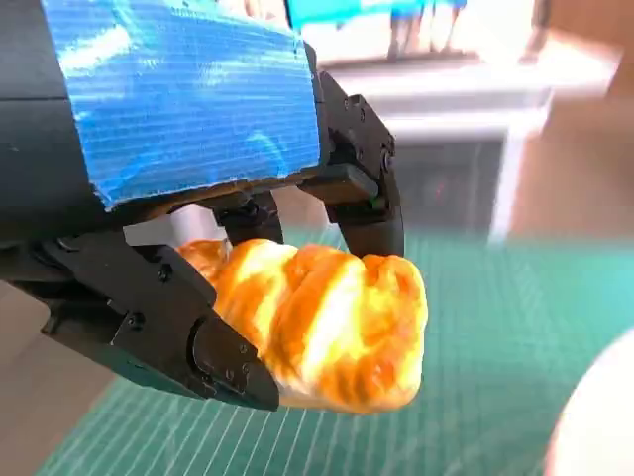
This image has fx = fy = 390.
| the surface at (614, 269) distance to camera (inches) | 12.1 |
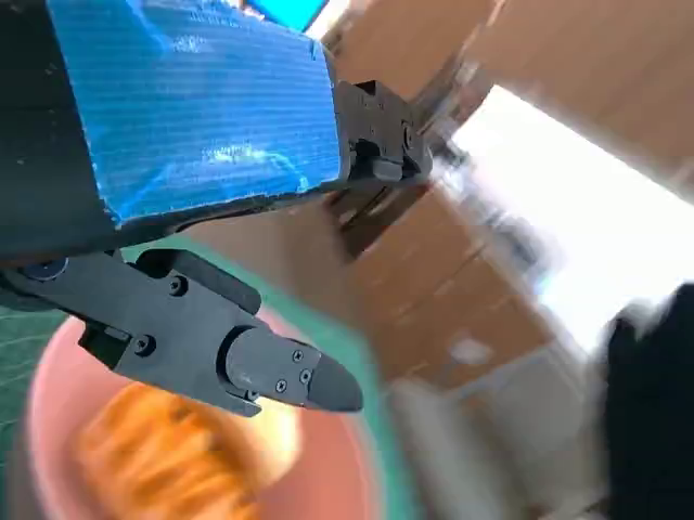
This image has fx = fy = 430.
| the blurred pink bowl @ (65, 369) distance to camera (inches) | 7.6 |
